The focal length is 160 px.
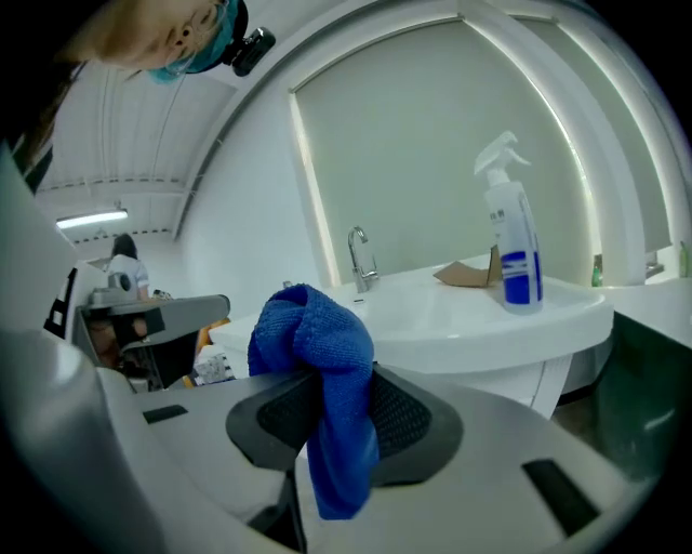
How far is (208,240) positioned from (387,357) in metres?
2.45

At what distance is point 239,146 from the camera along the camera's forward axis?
115.6 centimetres

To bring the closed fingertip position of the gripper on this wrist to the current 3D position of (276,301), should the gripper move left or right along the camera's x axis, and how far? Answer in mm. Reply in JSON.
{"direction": "left", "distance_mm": 36}

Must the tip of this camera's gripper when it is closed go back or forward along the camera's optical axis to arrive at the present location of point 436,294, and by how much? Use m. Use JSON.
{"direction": "forward", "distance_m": 0.264}

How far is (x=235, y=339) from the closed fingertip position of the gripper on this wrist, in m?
0.45

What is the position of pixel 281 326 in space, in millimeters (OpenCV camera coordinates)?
(-35, 24, 82)

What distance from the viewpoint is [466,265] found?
0.51m

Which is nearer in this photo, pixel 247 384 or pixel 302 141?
pixel 247 384

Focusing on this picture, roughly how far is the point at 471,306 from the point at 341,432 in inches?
10.73

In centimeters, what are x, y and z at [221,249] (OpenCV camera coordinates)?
(-137.7, -35.1, 151.0)

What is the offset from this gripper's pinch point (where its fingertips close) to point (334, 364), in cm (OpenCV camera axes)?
(0.1, -1.0, -2.7)

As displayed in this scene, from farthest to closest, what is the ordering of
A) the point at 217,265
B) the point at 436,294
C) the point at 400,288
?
the point at 217,265 → the point at 400,288 → the point at 436,294

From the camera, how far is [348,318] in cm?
9.5

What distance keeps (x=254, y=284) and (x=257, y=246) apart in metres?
0.32

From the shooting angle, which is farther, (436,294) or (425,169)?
(425,169)

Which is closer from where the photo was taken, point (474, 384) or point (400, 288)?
point (474, 384)

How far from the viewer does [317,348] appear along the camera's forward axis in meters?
0.08

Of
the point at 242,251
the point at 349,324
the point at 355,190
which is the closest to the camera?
the point at 349,324

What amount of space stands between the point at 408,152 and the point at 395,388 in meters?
1.04

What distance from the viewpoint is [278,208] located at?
3.302 feet

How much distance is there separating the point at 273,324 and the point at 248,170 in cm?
164.7

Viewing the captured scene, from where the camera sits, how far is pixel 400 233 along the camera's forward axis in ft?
2.71

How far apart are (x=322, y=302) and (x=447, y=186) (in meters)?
0.92

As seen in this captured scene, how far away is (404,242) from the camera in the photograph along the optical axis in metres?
0.82

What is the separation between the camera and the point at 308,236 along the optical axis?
0.92 metres

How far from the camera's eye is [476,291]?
1.020 ft

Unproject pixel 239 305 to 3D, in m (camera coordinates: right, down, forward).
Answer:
(-1.072, 0.243, 1.448)
